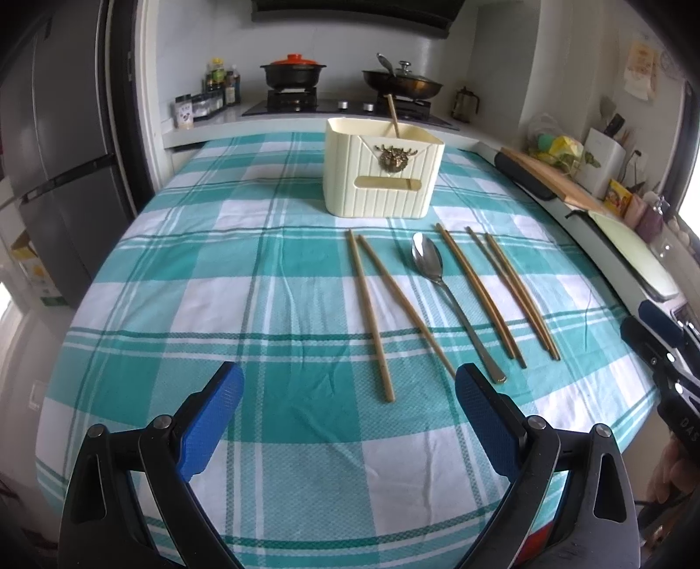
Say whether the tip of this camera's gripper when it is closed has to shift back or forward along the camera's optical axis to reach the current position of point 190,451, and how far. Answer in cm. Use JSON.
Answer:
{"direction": "back", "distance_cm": 7.0}

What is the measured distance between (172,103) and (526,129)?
51.38 inches

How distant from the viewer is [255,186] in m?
0.438

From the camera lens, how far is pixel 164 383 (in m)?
0.186

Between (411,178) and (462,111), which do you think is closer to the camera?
(411,178)

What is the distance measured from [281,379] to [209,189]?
0.398 metres

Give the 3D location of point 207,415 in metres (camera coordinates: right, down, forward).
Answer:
(-0.048, 0.043, 0.076)

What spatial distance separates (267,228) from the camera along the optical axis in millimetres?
353

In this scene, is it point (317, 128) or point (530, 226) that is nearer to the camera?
point (530, 226)

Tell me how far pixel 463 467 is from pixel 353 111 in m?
0.964

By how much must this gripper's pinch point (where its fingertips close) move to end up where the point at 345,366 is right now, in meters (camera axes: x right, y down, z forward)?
(-0.002, 0.030, 0.091)

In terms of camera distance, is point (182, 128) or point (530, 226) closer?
point (530, 226)

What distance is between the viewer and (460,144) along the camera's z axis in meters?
0.745

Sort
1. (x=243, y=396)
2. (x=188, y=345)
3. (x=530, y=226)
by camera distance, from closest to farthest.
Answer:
1. (x=243, y=396)
2. (x=188, y=345)
3. (x=530, y=226)

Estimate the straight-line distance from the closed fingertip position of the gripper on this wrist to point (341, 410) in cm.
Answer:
8.6

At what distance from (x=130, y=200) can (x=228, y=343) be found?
835mm

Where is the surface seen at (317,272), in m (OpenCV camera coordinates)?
(-0.033, -0.020, 0.300)

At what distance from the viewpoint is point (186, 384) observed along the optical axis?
0.625 ft

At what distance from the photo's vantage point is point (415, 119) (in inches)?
31.68

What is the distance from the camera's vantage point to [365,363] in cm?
22.6

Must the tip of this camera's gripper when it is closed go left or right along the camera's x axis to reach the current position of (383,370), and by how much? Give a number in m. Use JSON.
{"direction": "right", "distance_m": 0.030}

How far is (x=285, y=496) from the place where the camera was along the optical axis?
14.1 centimetres

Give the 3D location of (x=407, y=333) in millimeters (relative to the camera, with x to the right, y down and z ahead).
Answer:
(56, 41, 249)

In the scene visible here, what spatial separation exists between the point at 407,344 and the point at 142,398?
9.77 inches

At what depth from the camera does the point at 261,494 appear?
0.139m

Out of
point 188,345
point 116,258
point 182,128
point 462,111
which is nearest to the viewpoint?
point 188,345

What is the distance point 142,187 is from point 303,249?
734mm
